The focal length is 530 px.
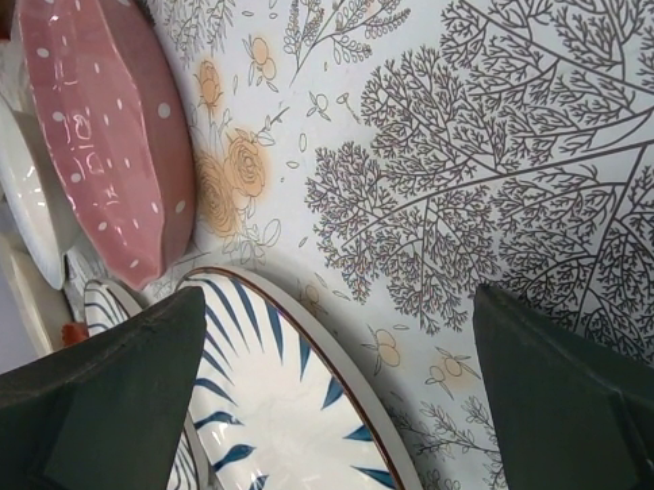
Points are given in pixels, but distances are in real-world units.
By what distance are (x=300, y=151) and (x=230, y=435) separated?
0.686 feet

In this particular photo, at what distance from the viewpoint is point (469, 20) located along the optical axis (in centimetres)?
12.5

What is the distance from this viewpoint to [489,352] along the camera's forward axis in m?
0.133

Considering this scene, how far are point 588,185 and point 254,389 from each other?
213 millimetres

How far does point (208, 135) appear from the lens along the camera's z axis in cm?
24.5

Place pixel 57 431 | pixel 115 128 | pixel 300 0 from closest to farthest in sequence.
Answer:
pixel 57 431, pixel 300 0, pixel 115 128

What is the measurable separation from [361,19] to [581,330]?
0.104 m

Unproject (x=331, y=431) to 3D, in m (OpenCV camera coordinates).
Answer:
(0.002, 0.081, 0.231)

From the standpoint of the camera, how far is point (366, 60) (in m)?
0.155

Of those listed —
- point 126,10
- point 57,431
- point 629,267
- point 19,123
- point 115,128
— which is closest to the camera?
point 57,431

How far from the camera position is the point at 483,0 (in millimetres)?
121

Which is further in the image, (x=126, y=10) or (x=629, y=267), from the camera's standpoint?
(x=126, y=10)

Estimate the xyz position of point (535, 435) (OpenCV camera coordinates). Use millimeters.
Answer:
(40, 37, 101)

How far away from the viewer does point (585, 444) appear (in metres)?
0.080

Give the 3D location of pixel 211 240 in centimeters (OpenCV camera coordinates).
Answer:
(-6.0, -0.2, 28.0)

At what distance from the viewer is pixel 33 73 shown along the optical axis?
35.9 cm

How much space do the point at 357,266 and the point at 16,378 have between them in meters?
0.123

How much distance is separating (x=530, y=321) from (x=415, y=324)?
0.226ft

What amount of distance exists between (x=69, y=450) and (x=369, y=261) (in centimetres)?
12.2

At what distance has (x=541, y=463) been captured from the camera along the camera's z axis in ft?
0.322

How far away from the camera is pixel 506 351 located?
11.8 cm

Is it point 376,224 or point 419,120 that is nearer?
point 419,120

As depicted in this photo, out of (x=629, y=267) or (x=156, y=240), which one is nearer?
(x=629, y=267)
